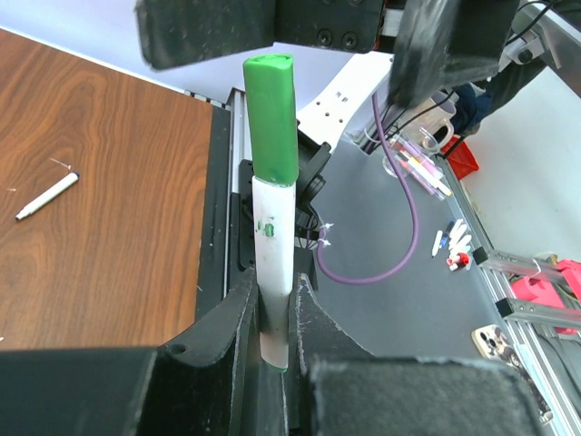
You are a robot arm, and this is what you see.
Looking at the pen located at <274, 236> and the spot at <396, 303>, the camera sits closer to the pen located at <274, 236>.
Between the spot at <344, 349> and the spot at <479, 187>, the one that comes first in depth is the spot at <344, 349>.
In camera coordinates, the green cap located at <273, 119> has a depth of 3.4 inches.
